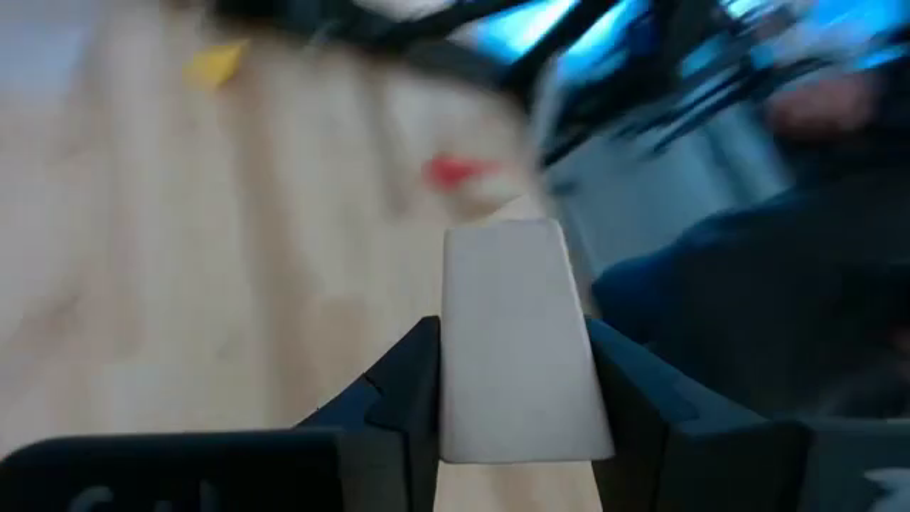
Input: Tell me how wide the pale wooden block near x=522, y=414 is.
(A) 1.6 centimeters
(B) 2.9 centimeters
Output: B
